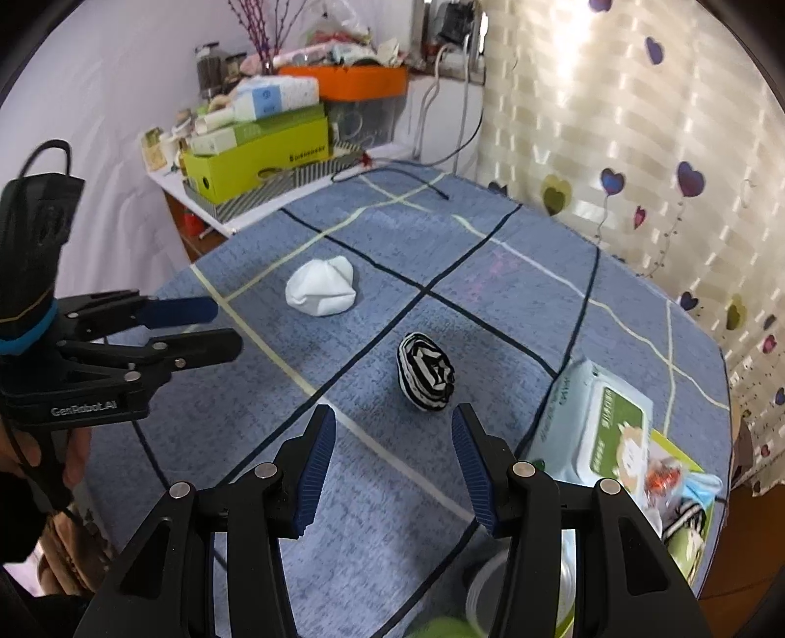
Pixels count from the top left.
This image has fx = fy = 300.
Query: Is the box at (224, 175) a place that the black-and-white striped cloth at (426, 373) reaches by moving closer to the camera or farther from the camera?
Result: farther
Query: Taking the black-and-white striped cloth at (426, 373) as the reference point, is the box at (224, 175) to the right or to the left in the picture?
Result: left
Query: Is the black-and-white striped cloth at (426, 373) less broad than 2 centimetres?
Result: no
